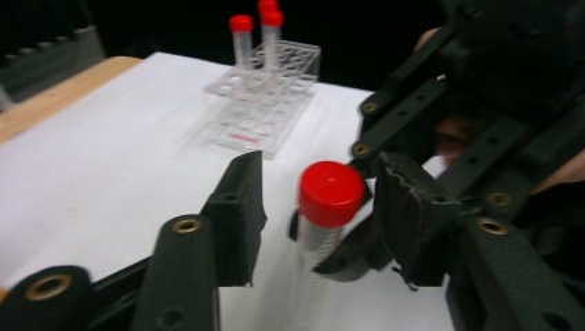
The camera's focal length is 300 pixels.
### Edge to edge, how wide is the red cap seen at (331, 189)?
Approximately 0.8in.

